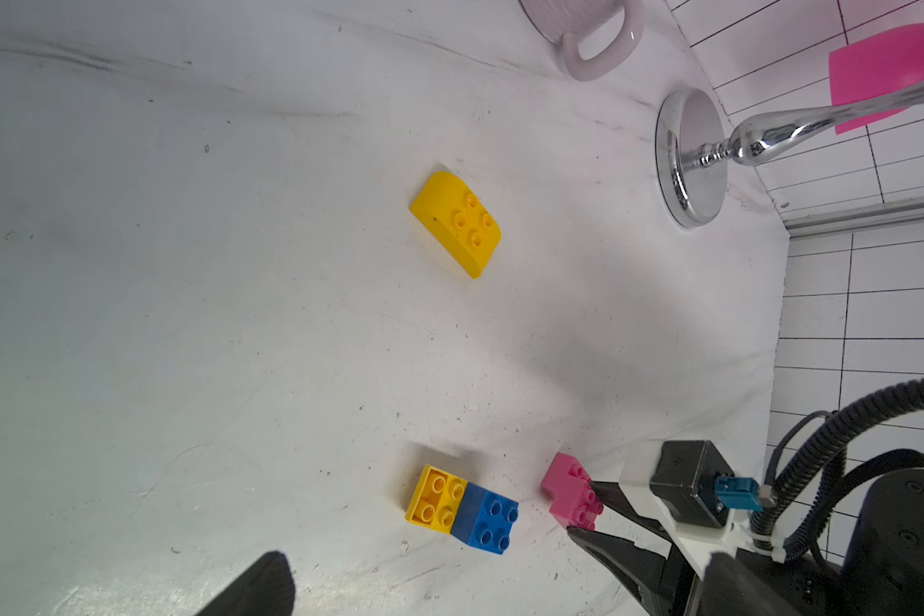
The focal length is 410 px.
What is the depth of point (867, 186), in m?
0.636
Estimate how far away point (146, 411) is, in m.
0.176
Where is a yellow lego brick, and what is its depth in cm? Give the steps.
Pixel: (446, 207)
Opposite edges: (426, 184), (491, 255)
Apparent size = √((491 − 426)² + (255 − 184)²) = 96 px
True size ≈ 6.0 cm
Distance = focal length × true size ÷ apparent size = 410 × 6.0 ÷ 96 = 25.6 cm
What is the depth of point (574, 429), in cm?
37.6
